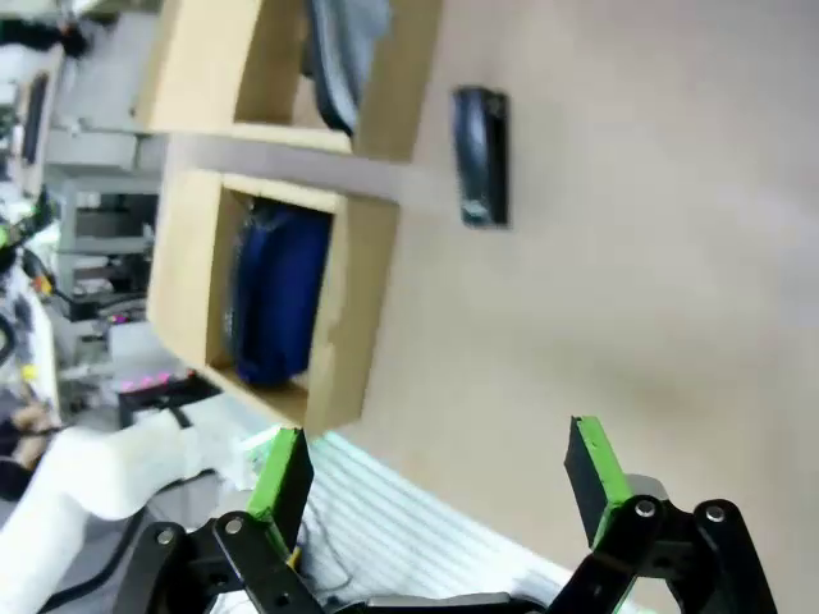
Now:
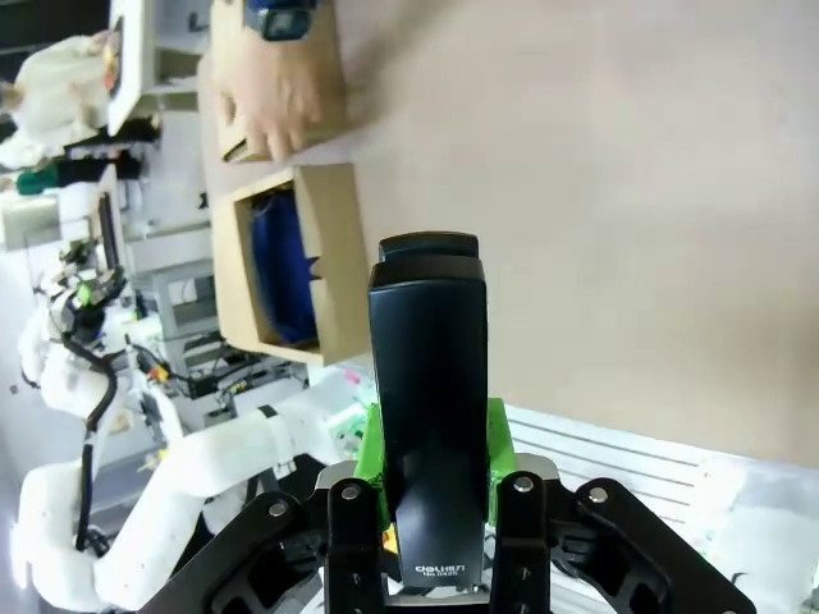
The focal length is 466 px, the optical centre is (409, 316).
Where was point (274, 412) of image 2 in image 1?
[189, 423]
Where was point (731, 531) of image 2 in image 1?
out of view
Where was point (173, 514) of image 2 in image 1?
[62, 522]
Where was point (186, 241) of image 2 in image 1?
[107, 143]
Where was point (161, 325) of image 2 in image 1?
[59, 235]
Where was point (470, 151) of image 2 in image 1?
[574, 278]
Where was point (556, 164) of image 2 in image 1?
[668, 344]
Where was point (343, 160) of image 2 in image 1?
[390, 196]
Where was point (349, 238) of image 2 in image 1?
[370, 297]
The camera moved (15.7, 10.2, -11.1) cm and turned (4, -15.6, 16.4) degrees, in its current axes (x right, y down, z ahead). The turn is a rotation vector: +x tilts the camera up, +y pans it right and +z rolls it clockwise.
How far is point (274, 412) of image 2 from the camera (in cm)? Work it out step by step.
In image 1: (189, 423)
Lens distortion: too large to triangulate
Estimated depth ~ 82.7 cm
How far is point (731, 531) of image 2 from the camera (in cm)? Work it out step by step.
In image 1: out of view, so can't triangulate
Estimated depth ~ 38.2 cm
